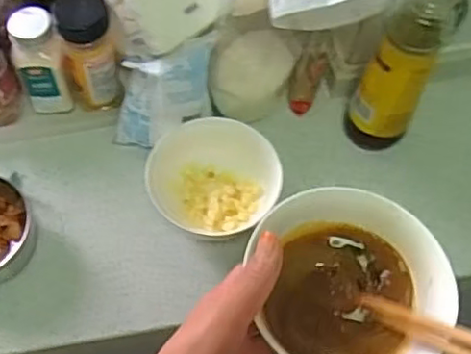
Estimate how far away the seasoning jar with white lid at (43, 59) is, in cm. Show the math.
Edge pixels: (24, 6), (50, 114)
Real span ≈ 12.0 cm
Span in pixels = √((50 - 24)² + (114 - 6)²) = 111 px
Focal length ≈ 620 px
Distance = focal length × real span / span in pixels = 620 × 12.0 / 111 = 67.0 cm
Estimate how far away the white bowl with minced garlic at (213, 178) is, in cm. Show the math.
Edge pixels: (143, 178), (283, 178)
Real span ≈ 14.2 cm
Span in pixels = 283 - 143 = 140 px
Distance = focal length × real span / span in pixels = 620 × 14.2 / 140 = 62.9 cm
